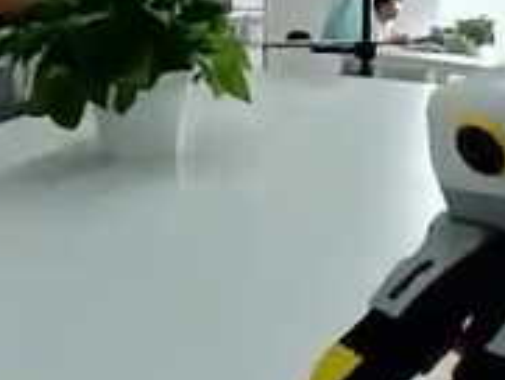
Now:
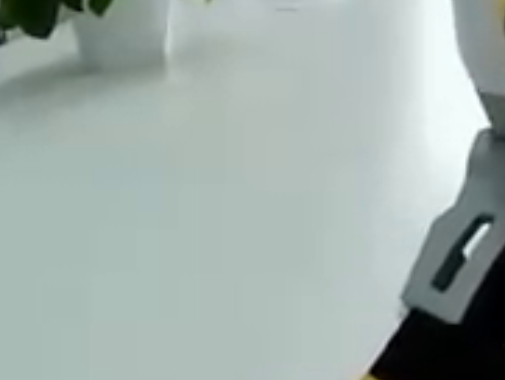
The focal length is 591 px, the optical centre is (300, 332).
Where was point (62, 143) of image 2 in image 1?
[91, 234]
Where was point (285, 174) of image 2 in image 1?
[275, 280]
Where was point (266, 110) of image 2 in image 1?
[263, 217]
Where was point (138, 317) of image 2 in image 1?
out of view
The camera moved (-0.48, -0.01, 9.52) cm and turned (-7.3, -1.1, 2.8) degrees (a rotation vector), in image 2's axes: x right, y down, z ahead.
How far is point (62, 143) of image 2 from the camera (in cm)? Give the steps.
Match in image 1: (91, 234)
Lens distortion: too large to triangulate
Depth: about 44.3 cm
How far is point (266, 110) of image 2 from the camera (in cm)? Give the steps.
Match in image 1: (263, 217)
Lens distortion: too large to triangulate
Depth: about 48.0 cm
